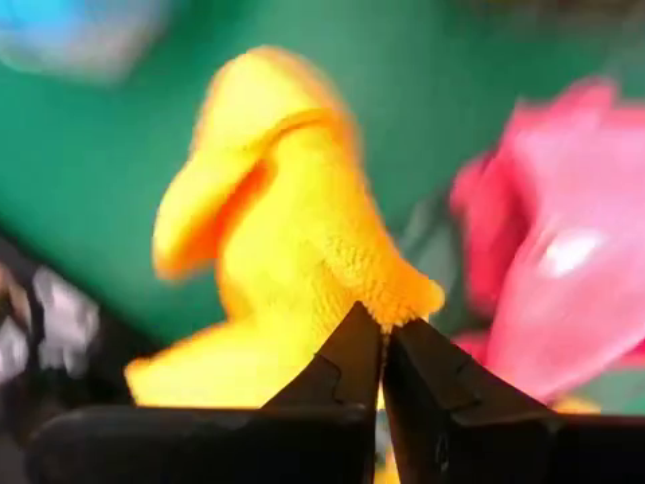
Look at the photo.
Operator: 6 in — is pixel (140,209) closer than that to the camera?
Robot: No
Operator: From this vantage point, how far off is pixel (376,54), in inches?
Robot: 11.7 in
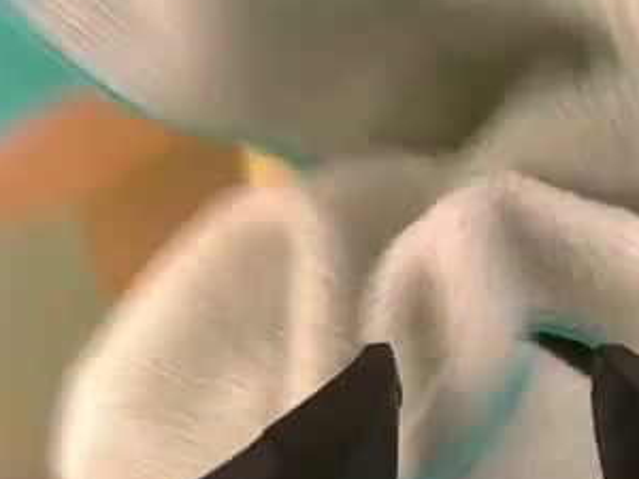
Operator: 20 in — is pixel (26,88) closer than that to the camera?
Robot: Yes
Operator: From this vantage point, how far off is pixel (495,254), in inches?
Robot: 4.6 in
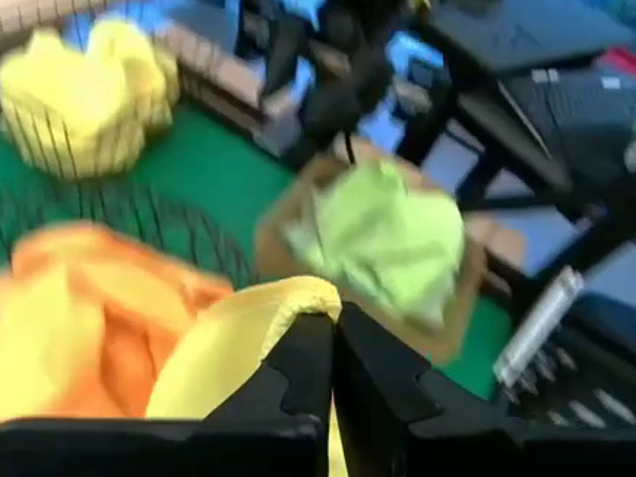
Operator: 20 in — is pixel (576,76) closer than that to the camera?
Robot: No
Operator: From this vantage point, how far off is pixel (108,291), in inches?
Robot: 13.3 in
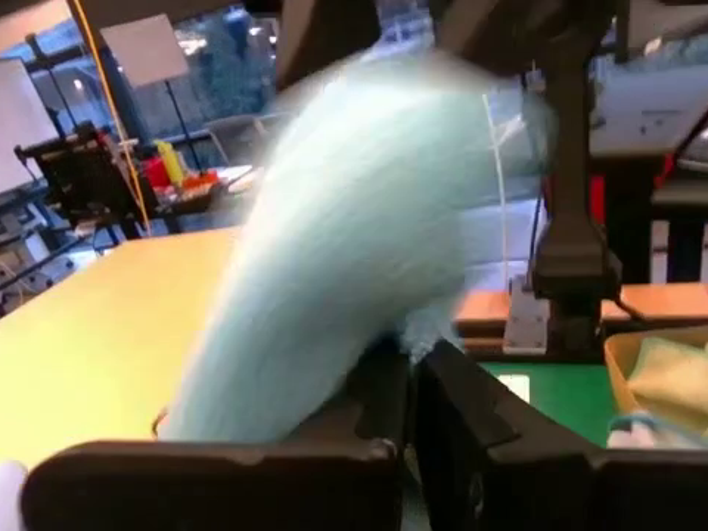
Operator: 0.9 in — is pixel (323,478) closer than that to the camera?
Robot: No
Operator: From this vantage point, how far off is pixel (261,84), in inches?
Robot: 141.0 in
